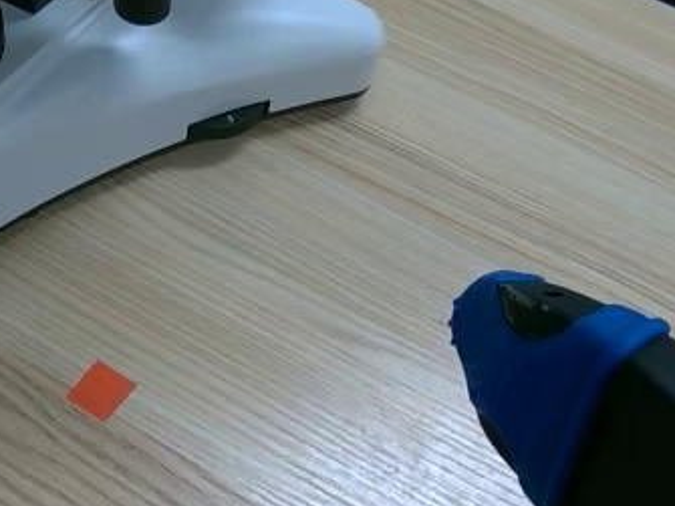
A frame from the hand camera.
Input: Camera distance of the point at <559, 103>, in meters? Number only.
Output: 0.439
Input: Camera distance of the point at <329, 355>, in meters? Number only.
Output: 0.324
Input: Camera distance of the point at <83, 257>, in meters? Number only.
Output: 0.323
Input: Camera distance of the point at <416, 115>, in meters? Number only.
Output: 0.411
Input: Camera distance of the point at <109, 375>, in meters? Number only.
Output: 0.297
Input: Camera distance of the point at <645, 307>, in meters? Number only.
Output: 0.373
